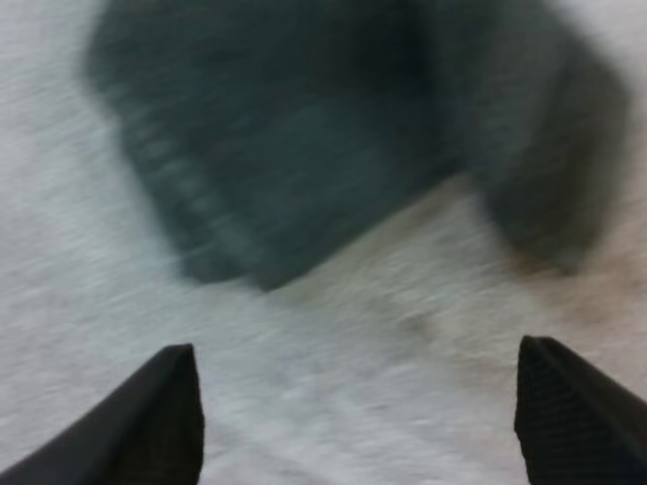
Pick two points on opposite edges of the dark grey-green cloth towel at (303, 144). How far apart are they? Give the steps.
Real size ≈ 20.3 cm
Edge pixels: (122, 144), (622, 144)
Apparent size = 622 - 122 = 500 px
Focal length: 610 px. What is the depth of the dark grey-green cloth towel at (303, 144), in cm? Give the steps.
Depth = focal length * real size / apparent size = 610 * 20.3 / 500 = 24.8 cm
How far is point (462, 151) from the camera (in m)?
0.250
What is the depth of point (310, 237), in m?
0.253
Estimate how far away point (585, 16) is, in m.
0.250
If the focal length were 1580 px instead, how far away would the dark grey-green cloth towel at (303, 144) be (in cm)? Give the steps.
Depth = focal length * real size / apparent size = 1580 * 20.3 / 500 = 64.1 cm
